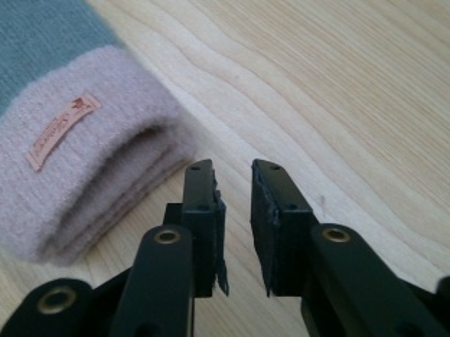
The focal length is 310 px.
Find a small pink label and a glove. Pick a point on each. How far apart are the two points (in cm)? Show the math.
Small pink label: pixel (85, 102), depth ≈ 11.0 cm
Glove: pixel (41, 120), depth ≈ 11.0 cm
Gap across the image ≈ 1.7 cm
Depth gap = 11.0 - 11.0 = 0.0 cm
Straight-line distance = √(gap across the image² + depth gap²) = √(1.7² + 0.0²) = 1.7 cm
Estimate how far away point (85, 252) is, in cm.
13.1
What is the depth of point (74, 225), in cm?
11.0
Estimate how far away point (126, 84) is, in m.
0.12
